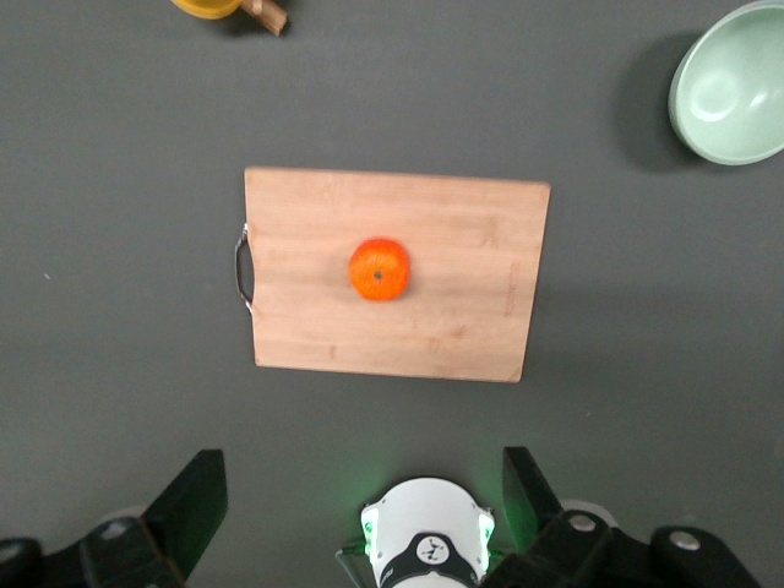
<question>Is the wooden cutting board at (469, 232) leftward or rightward of the gripper?</question>
<answer>Right</answer>
<question>whats the distance gripper tips -> the orange at (380, 263)
Answer in cm. Round it.</question>
<answer>About 34 centimetres</answer>
<question>How much distance separates the camera from the wooden cutting board at (469, 232), in cm? Round it.</question>
<answer>About 53 centimetres</answer>
<question>Tell me whether the wooden cutting board at (469, 232) is above or below the gripper axis in the wrist view, and how far. Answer in cm. Round it.</question>
<answer>Up by 10 centimetres</answer>
